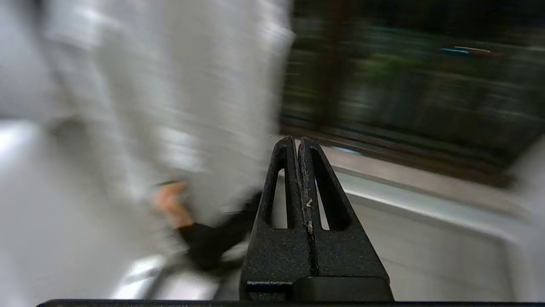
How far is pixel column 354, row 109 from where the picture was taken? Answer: 106.5 cm
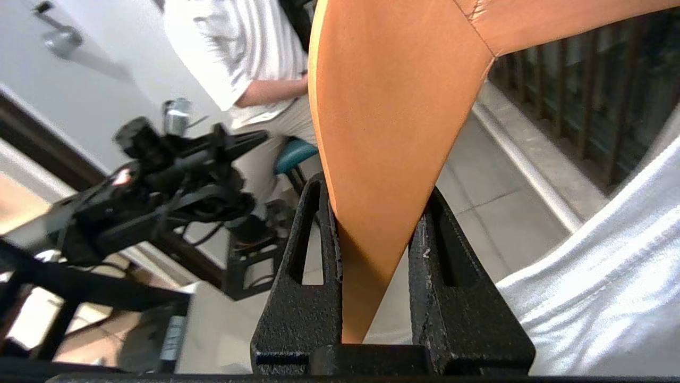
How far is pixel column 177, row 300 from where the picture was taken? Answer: 33.7 cm
